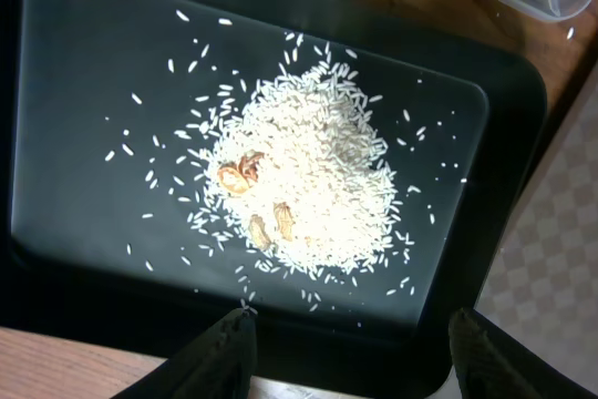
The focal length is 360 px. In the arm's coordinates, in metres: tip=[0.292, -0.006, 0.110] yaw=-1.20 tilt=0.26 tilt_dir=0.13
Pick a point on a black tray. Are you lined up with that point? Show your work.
Black tray: at (83, 293)
Going straight down, the gripper lands at: (336, 220)
Offset right in the picture ≈ -0.146 m
Offset up in the picture ≈ -0.044 m
Picture right, in the arm's axes = (cos(yaw), sin(yaw)) = (cos(-1.20), sin(-1.20)) = (0.362, -0.932)
Picture up, in the arm's axes = (-sin(yaw), cos(yaw)) = (0.932, 0.362)
Move = offset right × picture right + offset up × picture up = -0.146 × (0.362, -0.932) + (-0.044) × (0.932, 0.362) = (-0.094, 0.120) m
Target = tip + move = (0.292, -0.006) + (-0.094, 0.120) = (0.198, 0.114) m
Length of the move = √((-0.094)² + 0.120²) = 0.152 m
Lined up (within 0.02 m)? 0.152 ≥ 0.02, so no
